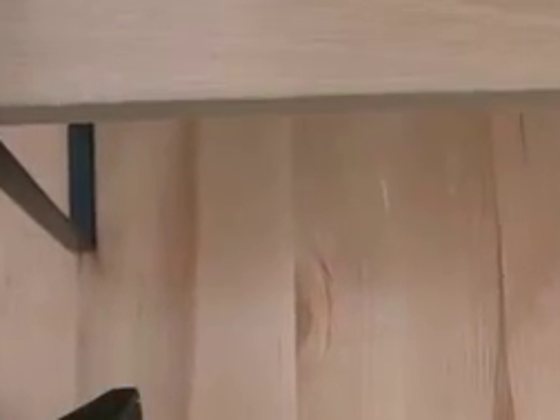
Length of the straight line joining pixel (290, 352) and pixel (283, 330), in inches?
They're about 0.4 in apart.
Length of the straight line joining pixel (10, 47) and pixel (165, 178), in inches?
They're about 5.9 in apart.
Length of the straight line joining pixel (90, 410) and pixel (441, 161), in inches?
They're about 10.1 in apart.
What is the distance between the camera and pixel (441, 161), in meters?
I'd say 0.326 m.
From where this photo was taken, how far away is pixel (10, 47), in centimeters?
17.2 cm, roughly.
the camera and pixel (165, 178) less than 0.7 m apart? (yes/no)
Yes.
